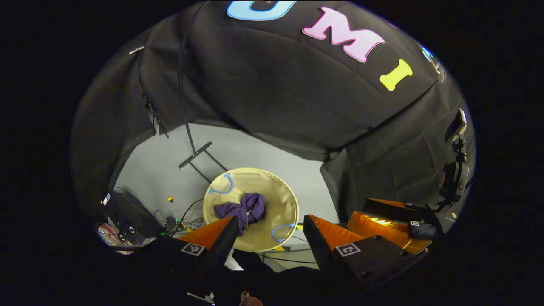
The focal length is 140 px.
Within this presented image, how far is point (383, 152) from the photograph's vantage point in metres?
0.640

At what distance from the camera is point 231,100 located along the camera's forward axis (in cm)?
67.1

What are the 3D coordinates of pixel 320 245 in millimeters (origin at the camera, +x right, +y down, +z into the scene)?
(41, 87, 86)

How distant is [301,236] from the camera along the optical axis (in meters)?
0.596

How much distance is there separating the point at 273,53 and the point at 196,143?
0.766m

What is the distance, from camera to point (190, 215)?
57.4 cm

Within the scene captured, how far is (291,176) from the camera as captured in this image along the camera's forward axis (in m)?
0.842

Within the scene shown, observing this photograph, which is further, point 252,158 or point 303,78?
point 252,158

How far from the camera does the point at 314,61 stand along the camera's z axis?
1.421ft

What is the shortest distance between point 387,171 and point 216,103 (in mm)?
1119

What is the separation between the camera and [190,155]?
2.544ft

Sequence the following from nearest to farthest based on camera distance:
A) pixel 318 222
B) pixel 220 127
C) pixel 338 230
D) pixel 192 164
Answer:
1. pixel 338 230
2. pixel 318 222
3. pixel 192 164
4. pixel 220 127

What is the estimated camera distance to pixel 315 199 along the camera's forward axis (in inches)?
32.27

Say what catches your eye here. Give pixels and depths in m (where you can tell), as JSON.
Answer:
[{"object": "purple garment", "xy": [242, 208], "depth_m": 0.563}, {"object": "round beige laundry hamper", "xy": [280, 191]}]

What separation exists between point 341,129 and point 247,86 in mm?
621

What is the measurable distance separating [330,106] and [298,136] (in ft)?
1.018

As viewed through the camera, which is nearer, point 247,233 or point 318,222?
point 318,222

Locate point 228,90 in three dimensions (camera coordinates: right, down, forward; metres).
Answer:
(-0.229, -0.389, 0.612)
